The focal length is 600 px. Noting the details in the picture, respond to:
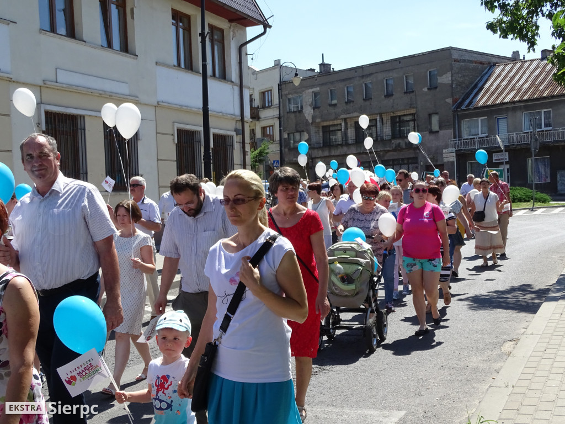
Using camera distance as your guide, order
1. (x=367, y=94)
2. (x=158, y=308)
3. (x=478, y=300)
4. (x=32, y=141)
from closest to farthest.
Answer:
(x=32, y=141) → (x=158, y=308) → (x=478, y=300) → (x=367, y=94)

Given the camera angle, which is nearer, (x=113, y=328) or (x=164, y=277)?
(x=113, y=328)

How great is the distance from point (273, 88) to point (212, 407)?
187ft

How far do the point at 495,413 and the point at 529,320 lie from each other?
3892 mm

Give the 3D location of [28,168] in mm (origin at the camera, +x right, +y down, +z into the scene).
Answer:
(-1678, -290, 3963)

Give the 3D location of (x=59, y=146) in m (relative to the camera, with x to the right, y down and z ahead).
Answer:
(-5.19, -1.52, 13.94)

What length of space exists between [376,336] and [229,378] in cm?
456

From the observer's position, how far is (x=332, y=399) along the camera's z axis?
5367mm

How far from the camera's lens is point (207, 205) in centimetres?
476

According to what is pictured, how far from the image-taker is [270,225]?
5.13 m

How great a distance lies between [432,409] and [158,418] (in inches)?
93.6

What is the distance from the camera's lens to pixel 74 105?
14.4 metres

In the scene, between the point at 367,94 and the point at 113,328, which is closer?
the point at 113,328

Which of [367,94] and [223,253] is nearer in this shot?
[223,253]

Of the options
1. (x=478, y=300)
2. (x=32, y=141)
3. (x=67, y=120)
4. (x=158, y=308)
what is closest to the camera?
(x=32, y=141)

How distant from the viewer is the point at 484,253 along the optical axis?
528 inches

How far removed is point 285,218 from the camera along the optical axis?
198 inches

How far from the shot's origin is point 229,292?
2.96 m

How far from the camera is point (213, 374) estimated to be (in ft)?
9.86

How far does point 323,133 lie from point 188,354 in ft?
174

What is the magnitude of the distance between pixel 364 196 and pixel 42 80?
8.81 m

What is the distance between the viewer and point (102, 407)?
531 cm

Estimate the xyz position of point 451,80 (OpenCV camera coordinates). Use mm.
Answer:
(13422, -10444, 47531)
